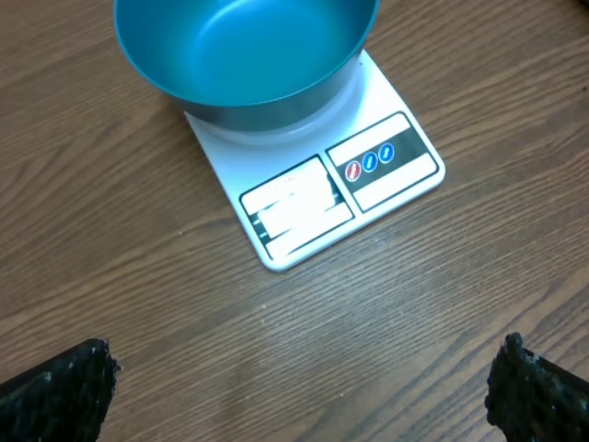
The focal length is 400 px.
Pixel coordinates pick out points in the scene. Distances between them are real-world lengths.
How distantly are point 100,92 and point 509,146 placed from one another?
0.354 metres

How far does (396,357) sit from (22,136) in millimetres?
364

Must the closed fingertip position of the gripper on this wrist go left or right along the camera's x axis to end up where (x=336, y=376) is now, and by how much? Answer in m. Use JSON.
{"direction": "right", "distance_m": 0.026}

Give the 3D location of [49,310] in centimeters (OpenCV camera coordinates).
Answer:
(-18.5, 6.7, 30.6)

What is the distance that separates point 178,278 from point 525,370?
261 mm

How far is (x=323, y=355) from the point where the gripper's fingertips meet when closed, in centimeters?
19.0

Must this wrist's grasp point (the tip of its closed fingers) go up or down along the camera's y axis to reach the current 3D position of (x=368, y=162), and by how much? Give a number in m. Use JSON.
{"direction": "up", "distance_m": 0.077}

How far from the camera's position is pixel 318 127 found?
0.967 ft

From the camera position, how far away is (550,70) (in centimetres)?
32.3

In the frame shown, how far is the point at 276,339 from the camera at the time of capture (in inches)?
11.08

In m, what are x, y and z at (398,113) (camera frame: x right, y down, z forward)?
(0.079, -0.082, 0.301)

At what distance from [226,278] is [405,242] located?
0.444ft

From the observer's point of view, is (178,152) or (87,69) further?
(87,69)

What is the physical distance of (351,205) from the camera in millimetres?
289

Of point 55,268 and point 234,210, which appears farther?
point 55,268

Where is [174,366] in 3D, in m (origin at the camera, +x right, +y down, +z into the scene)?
(-0.084, 0.103, 0.283)

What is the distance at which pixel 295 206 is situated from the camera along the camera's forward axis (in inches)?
11.44

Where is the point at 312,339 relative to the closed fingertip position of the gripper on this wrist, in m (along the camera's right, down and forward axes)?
(0.010, 0.049, 0.184)

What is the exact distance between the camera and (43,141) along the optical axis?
35.4 cm

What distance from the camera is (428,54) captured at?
0.340 meters

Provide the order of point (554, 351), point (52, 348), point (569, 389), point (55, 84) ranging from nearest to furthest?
point (569, 389)
point (554, 351)
point (52, 348)
point (55, 84)

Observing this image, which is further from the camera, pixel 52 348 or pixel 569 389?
pixel 52 348

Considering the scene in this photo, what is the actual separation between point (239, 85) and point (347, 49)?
8.3cm

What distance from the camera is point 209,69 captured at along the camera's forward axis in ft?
1.000

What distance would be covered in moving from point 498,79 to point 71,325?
391mm

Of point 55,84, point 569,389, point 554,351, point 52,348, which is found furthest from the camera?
point 55,84

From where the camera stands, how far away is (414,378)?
26.4cm
